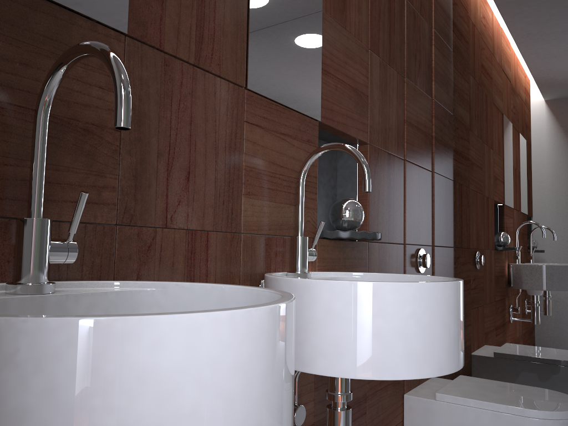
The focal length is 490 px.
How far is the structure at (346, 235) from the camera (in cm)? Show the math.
Edge pixels: (320, 234), (381, 236)
Physical span ≈ 17.6 cm
Span in the image = sqrt((381 - 320)^2 + (236 - 234)^2) = 61 px
Depth = focal length * physical span / span in the image = 490 * 17.6 / 61 = 141.4 cm
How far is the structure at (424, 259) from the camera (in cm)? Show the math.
Edge pixels: (422, 248), (422, 273)
Physical span ≈ 10.0 cm
Span in the image = 273 - 248 = 25 px
Depth = focal length * physical span / span in the image = 490 * 10.0 / 25 = 196.0 cm
